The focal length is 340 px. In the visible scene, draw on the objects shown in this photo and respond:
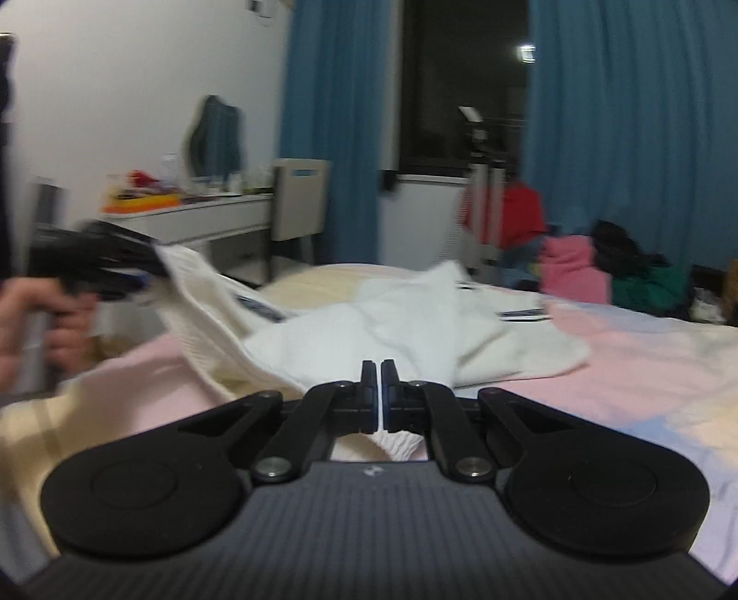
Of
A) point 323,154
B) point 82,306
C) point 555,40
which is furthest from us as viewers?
point 323,154

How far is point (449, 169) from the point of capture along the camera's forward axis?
72.35 inches

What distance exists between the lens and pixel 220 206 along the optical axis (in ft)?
4.434

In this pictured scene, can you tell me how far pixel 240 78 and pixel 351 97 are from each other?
2.292ft

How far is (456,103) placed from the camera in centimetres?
174.0

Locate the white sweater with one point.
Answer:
(369,323)

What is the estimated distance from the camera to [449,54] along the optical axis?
1657mm

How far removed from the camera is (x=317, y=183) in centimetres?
153.9

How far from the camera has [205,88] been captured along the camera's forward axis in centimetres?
148.0

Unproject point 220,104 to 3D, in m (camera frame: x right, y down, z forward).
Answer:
(-0.871, -1.038, 1.573)

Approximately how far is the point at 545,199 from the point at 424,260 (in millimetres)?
788

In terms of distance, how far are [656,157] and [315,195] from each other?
68.15 inches

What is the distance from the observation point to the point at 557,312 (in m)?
0.595

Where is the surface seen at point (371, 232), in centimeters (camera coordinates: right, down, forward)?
(-2.8, -33.3, 198.9)

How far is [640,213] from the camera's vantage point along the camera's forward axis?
1.317 meters

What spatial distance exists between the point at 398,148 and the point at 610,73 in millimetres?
1344

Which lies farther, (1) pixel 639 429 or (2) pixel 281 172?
(2) pixel 281 172

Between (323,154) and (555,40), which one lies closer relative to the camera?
(555,40)
